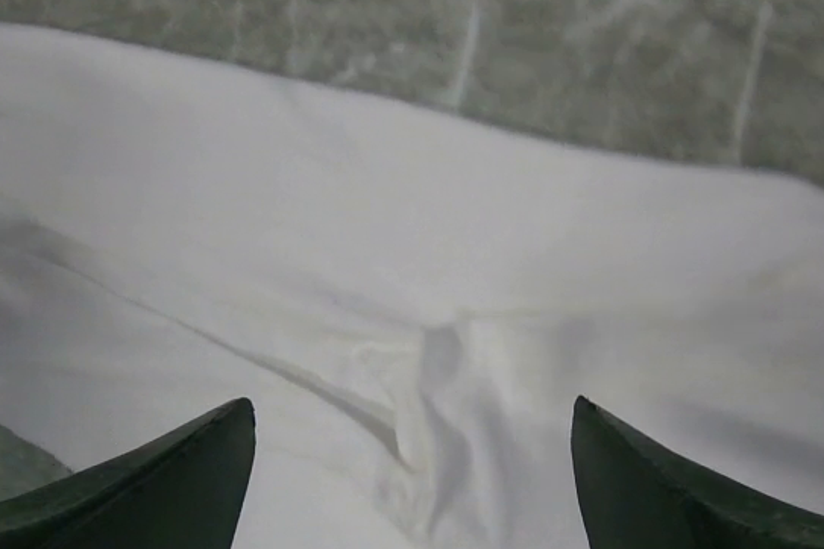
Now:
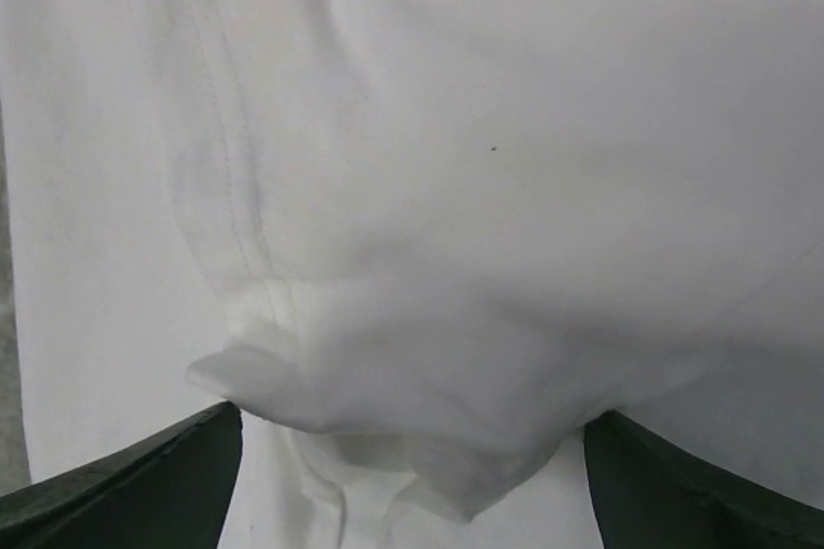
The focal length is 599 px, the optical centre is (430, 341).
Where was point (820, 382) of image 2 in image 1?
out of view
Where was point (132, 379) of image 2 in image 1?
[345, 180]
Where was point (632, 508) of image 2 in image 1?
on the gripper
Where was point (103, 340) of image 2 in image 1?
[331, 151]
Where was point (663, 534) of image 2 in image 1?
on the gripper
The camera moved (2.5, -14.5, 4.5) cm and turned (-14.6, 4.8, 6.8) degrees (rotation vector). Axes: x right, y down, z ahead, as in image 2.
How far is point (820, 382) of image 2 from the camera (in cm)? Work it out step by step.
Same point in image 1: out of view, so can't triangulate
Depth by eye: about 13.5 cm
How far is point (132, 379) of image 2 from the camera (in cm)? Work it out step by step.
Same point in image 1: (345, 180)
Lens distortion: small
Corrected for the turn = (345, 180) rotated by (14.6, -4.8, -6.8) degrees = (250, 12)
Shift in y = 12 - 379 = -367 px
Pixels from centre = 12 - 341 = -329 px
Depth = (focal length * move down - pixels from centre * move ahead) / shift = (599 * (-14.5) - (-329) * 4.5) / (-367) = (-8685.5 - (-1480.5)) / (-367) = -7205 / (-367) = 19.6 cm
